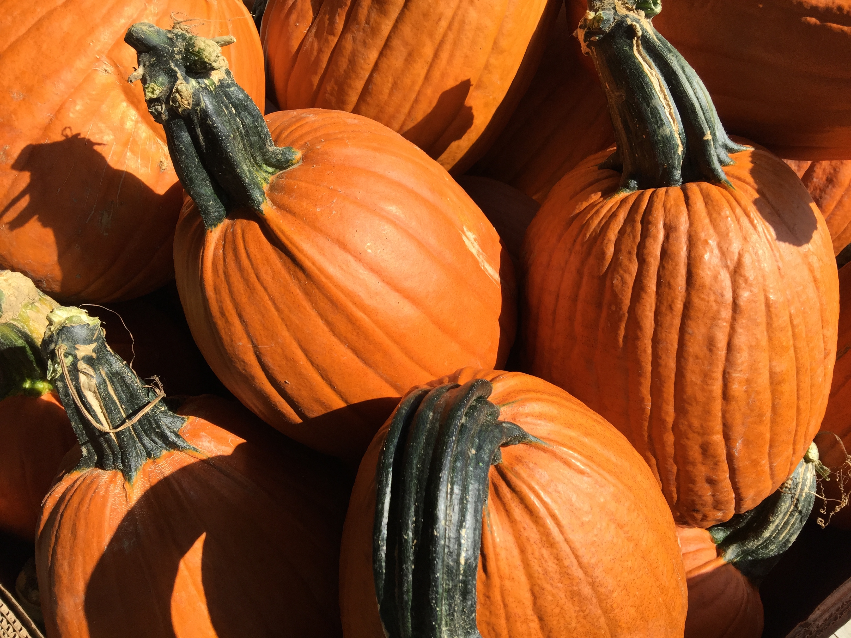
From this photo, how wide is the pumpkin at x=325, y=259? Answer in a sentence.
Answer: Side to side, the width of the pumpkin at x=325, y=259 is about 0.216 meters.
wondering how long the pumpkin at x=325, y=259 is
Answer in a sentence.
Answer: Measured along its longest side, the pumpkin at x=325, y=259 is about 0.330 meters.
